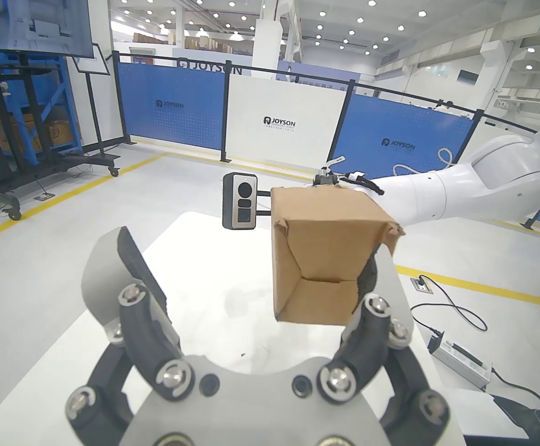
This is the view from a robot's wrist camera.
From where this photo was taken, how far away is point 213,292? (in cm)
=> ~40 centimetres
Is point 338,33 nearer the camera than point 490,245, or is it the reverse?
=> point 490,245
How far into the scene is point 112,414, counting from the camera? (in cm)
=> ~5 centimetres
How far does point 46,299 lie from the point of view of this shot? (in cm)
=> ~88 centimetres
